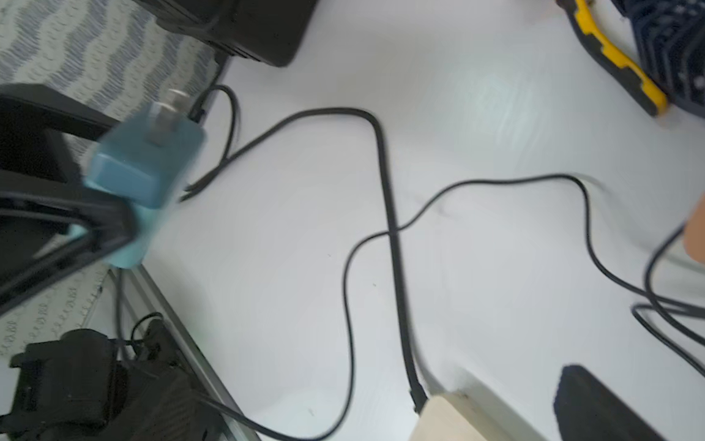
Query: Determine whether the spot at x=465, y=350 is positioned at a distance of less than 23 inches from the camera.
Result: yep
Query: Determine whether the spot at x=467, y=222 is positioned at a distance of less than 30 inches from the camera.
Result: yep
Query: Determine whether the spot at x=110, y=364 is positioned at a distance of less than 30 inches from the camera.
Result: yep
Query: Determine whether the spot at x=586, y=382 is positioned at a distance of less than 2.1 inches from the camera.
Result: nope
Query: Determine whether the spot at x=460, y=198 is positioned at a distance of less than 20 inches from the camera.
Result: yep
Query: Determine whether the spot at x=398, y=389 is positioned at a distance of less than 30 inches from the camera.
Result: yep
